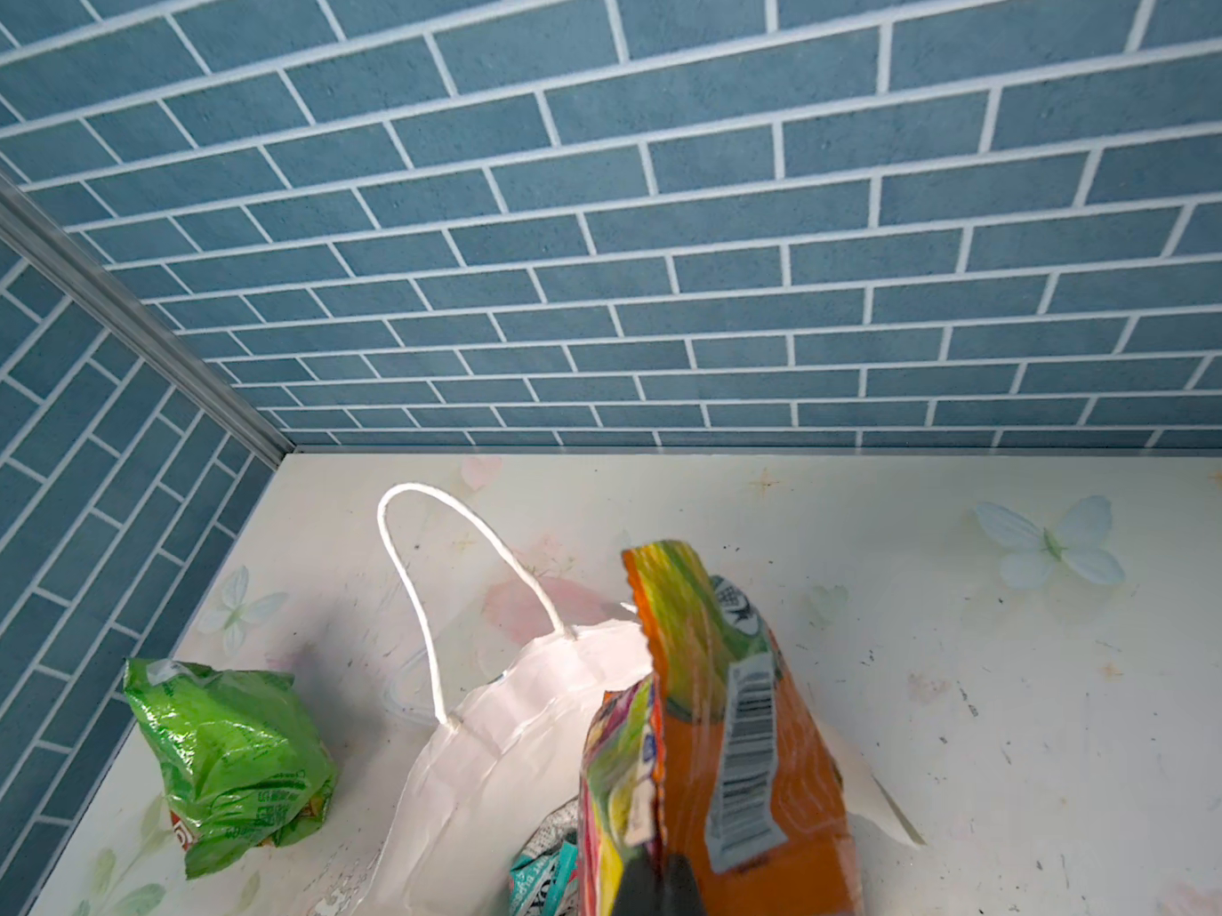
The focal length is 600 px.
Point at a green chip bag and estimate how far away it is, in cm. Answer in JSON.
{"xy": [229, 732], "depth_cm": 48.8}
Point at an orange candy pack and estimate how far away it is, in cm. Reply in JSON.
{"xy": [709, 769], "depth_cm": 9.9}
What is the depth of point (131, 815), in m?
0.603
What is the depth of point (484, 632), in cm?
60.7
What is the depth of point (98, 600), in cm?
67.4
